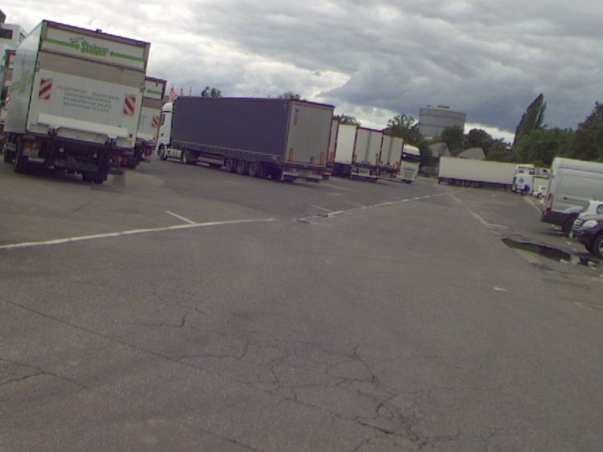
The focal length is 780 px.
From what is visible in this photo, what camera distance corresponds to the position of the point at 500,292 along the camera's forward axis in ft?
35.2

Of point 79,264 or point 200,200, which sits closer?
point 79,264

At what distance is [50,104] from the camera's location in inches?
698

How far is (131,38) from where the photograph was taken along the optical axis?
722 inches

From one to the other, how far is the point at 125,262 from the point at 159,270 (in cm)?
48

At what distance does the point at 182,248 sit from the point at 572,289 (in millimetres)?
6159

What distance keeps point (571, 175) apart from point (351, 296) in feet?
71.8

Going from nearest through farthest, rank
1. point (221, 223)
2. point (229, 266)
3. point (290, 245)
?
point (229, 266) → point (290, 245) → point (221, 223)

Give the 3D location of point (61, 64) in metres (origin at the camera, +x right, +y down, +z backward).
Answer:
(-5.61, -3.63, -17.70)

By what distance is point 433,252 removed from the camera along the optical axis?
15.8 metres

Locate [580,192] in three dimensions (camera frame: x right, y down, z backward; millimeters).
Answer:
(9901, -1182, -28159)

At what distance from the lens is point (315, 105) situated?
123 feet

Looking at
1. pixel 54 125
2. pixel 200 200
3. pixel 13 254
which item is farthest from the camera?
pixel 200 200

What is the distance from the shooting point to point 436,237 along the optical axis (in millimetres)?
20439

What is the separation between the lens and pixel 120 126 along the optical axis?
726 inches

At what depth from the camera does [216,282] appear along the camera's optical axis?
814cm

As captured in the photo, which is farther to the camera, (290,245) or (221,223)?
(221,223)

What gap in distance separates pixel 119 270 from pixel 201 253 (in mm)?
2038

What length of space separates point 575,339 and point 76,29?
45.2 ft

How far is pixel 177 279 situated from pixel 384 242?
29.0ft

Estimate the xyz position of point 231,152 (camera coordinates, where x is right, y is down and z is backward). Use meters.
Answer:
(-3.78, -3.84, -41.71)

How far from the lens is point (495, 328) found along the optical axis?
8.00 m
